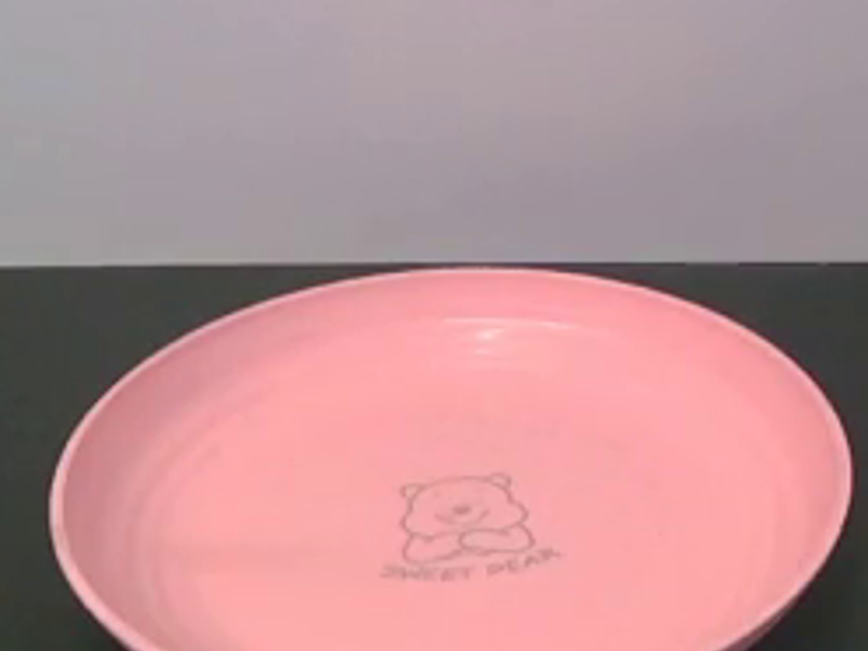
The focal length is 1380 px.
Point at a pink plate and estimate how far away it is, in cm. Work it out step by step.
Location: (428, 498)
Edges: (54, 521), (847, 483)
Apparent span = sqrt((847 - 54)^2 + (521 - 483)^2) = 794 px
Actual span ≈ 19.3 cm
Depth = focal length * actual span / apparent span = 1380 * 19.3 / 794 = 33.5 cm
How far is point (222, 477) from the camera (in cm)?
37.3
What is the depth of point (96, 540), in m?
0.33
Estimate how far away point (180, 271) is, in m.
0.50
